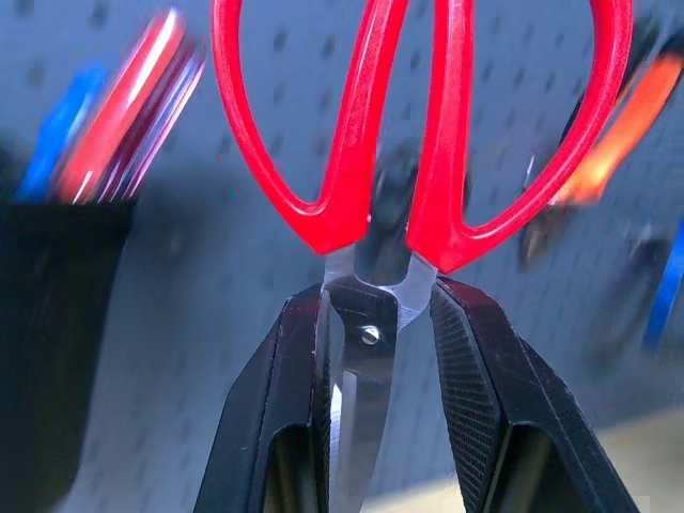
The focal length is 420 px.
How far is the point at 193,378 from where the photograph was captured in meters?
0.252

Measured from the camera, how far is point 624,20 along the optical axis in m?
0.078

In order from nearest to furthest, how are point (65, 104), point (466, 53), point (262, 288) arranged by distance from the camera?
point (466, 53) → point (65, 104) → point (262, 288)

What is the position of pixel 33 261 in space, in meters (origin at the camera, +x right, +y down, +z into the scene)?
(-0.085, 0.001, 0.115)

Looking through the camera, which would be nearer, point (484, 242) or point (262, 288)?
point (484, 242)

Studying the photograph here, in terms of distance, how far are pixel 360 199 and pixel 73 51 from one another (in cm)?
16.2

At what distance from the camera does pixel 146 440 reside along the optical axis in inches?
10.22

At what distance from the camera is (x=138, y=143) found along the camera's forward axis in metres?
0.143

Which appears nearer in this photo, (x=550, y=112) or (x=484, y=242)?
(x=484, y=242)

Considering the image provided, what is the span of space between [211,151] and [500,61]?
17.4 cm

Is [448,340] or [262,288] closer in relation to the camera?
[448,340]

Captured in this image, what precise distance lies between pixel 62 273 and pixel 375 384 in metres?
0.096

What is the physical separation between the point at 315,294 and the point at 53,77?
164mm

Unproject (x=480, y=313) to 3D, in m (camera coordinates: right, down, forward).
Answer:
(0.026, 0.011, 0.079)

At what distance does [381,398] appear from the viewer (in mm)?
105

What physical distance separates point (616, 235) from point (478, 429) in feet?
1.116

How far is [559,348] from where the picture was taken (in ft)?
1.185

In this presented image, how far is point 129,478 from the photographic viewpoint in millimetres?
266

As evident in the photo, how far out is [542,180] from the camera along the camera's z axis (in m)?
0.088

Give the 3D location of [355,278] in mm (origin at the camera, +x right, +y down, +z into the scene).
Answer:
(3, 5, 96)

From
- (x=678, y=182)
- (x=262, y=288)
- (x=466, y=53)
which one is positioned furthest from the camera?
(x=678, y=182)

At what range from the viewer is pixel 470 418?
0.070 metres
